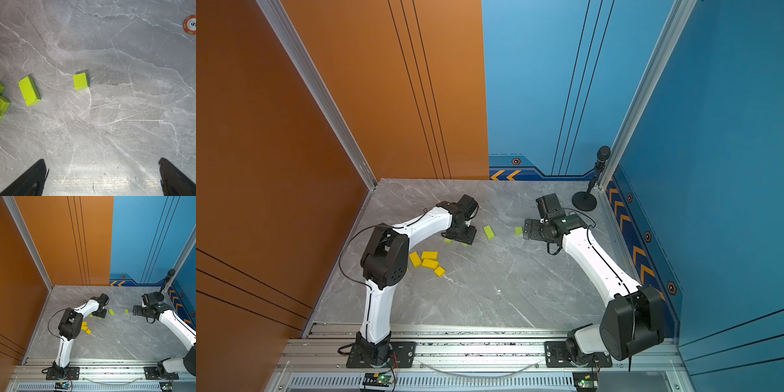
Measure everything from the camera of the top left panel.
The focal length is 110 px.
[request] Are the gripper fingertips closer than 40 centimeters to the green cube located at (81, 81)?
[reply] yes
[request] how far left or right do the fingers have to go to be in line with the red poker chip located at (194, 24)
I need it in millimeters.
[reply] 196 millimeters right
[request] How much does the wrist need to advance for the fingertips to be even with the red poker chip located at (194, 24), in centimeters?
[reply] 23.1 centimeters
